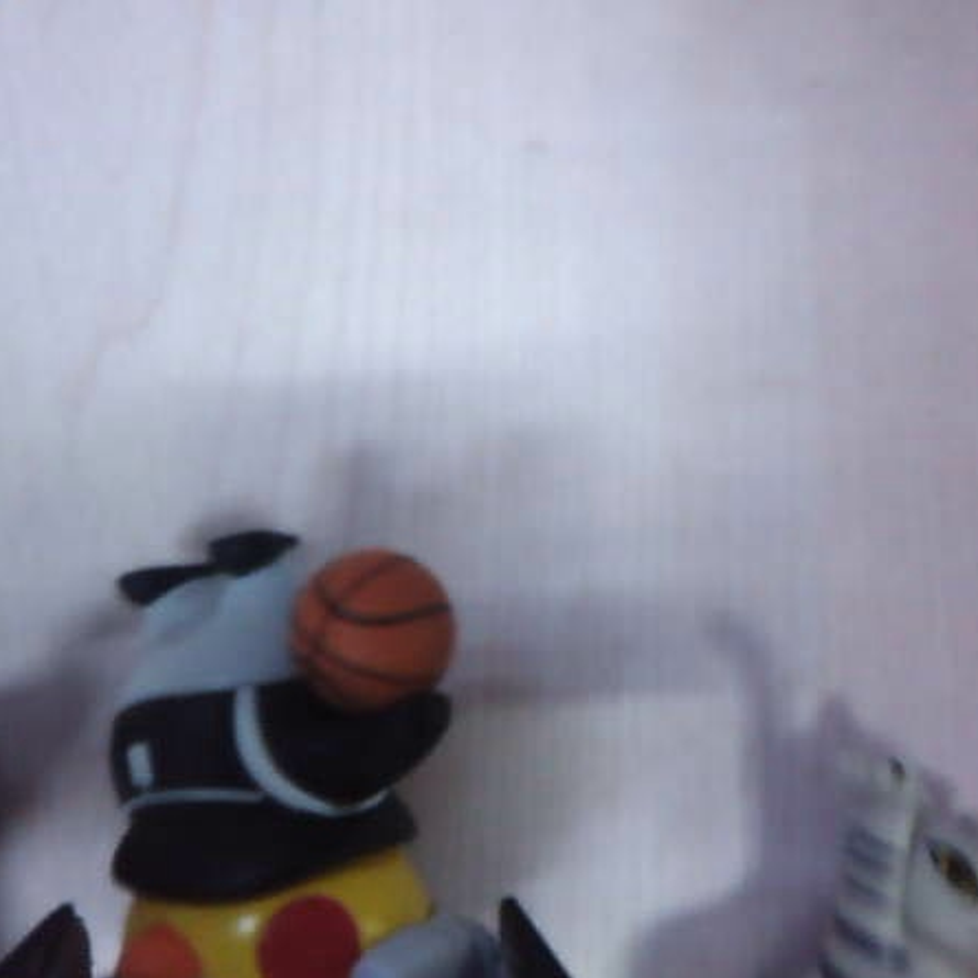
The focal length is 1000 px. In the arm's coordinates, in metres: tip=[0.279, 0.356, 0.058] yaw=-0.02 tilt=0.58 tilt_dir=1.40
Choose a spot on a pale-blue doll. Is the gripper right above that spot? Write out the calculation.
Pale-blue doll: at (273, 816)
Going straight down, the gripper lands at: (297, 913)
Gap right in the image ≈ -0.002 m
Gap up in the image ≈ 0.011 m
Image right, in the arm's axes = (cos(yaw), sin(yaw)) = (cos(-0.02), sin(-0.02)) = (1.000, -0.020)
Image up, in the arm's axes = (-sin(yaw), cos(yaw)) = (0.020, 1.000)
Move = gap right × image right + gap up × image up = -0.002 × (1.000, -0.020) + 0.011 × (0.020, 1.000) = (-0.002, 0.011) m
New position = tip + move = (0.279, 0.356) + (-0.002, 0.011) = (0.277, 0.367) m
Distance to move = √((-0.002)² + 0.011²) = 0.011 m
Lined up (within 0.02 m)? 0.011 < 0.02, so yes
